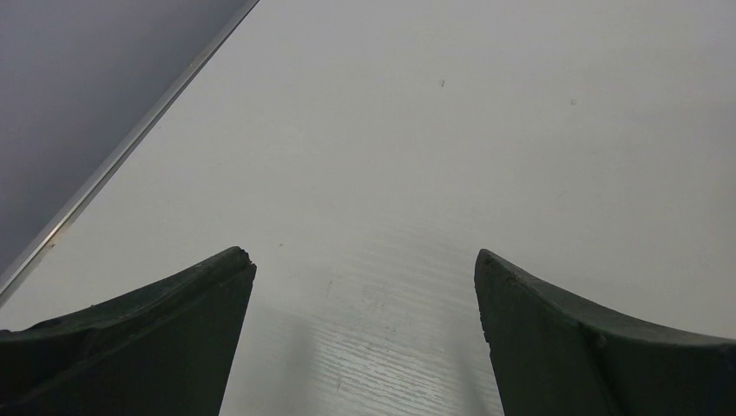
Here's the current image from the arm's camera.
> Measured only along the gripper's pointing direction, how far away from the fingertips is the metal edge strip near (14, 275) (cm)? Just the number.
3.0
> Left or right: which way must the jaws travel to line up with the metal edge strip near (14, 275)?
left
